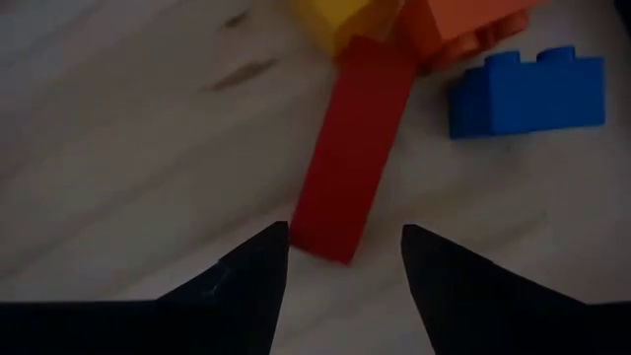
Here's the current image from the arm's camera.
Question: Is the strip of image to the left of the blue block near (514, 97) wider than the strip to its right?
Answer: yes

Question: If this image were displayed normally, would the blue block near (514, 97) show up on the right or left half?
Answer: right

